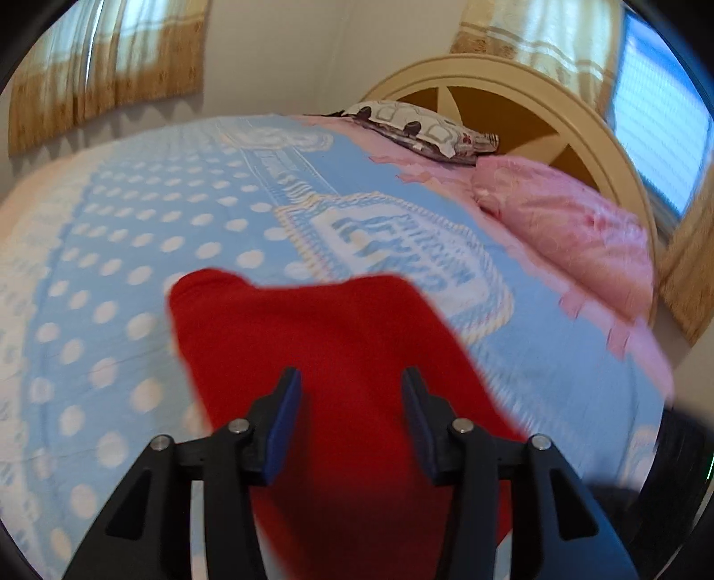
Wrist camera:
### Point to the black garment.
Not in this picture.

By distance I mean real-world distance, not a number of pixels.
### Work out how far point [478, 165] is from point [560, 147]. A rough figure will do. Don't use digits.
Fifty-one centimetres.

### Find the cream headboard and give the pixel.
[535, 106]

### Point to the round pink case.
Not found.

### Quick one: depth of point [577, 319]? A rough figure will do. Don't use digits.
Thirty-four centimetres.

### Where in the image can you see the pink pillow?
[567, 227]

